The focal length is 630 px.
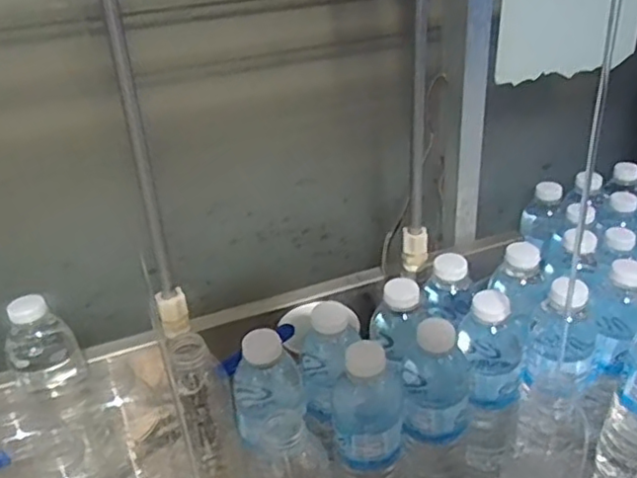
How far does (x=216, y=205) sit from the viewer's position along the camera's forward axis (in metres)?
0.74

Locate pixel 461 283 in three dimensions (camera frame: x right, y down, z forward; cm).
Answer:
(13.4, 4.2, 58.9)

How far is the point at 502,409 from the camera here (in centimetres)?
57.4

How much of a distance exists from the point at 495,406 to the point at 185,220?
1.275ft

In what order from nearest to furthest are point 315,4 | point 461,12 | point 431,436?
point 431,436, point 461,12, point 315,4

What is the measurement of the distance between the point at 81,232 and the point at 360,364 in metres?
0.42

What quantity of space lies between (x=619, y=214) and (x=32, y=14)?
0.73 metres

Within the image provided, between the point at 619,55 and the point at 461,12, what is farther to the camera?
the point at 619,55

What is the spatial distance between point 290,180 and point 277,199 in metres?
0.03

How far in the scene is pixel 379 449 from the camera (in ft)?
1.71

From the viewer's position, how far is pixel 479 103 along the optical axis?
72.8cm

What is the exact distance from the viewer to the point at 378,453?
20.57 inches

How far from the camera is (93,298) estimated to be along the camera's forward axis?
0.76 metres

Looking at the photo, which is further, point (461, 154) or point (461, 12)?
point (461, 154)

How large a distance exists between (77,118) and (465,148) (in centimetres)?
46.7

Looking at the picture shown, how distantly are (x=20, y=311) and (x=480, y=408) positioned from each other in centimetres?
42.1

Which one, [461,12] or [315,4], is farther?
[315,4]

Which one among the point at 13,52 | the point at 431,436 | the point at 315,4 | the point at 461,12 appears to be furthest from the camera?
the point at 315,4

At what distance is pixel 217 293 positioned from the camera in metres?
0.80

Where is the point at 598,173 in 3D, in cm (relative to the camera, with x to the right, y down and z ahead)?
(36.0, -8.4, 79.8)

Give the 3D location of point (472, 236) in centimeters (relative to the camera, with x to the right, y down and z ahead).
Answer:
(20.0, -0.4, 81.5)

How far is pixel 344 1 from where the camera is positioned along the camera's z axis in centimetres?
84.1

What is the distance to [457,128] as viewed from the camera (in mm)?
746
